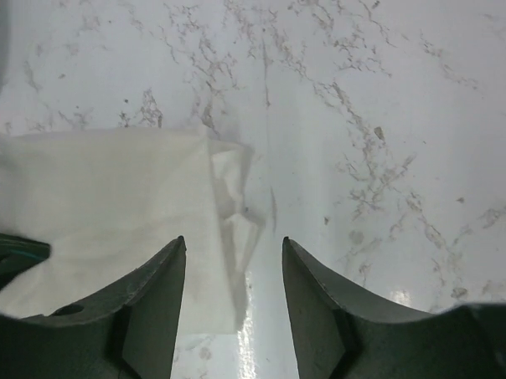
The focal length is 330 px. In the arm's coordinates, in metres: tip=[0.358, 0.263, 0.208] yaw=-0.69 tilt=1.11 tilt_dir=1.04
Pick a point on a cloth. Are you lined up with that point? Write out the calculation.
Cloth: pixel (105, 196)
Spot straight below the gripper: (293, 261)
Error right in the image ≈ -0.148 m
Error up in the image ≈ 0.057 m
Image right, in the arm's axes = (cos(yaw), sin(yaw)) = (cos(-0.69), sin(-0.69)) = (0.771, -0.637)
Image up, in the arm's axes = (-sin(yaw), cos(yaw)) = (0.637, 0.771)
Move = error right × image right + error up × image up = -0.148 × (0.771, -0.637) + 0.057 × (0.637, 0.771) = (-0.078, 0.138) m
New position = tip + move = (0.358, 0.263) + (-0.078, 0.138) = (0.280, 0.401) m
Length of the move = √((-0.078)² + 0.138²) = 0.159 m
Lined up (within 0.02 m)? 0.159 ≥ 0.02, so no
